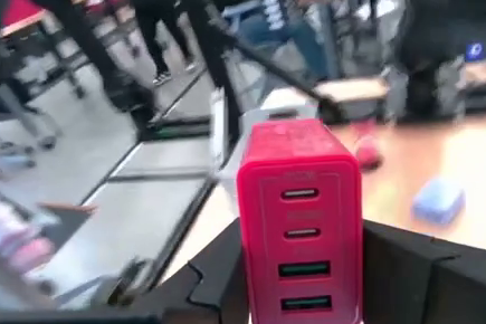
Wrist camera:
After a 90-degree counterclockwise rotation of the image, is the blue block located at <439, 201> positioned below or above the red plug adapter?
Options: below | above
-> above
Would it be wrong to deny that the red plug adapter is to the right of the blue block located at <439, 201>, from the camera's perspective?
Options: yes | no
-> no
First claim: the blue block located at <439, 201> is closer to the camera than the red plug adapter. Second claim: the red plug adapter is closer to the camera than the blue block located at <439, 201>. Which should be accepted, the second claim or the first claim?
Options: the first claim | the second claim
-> the second claim
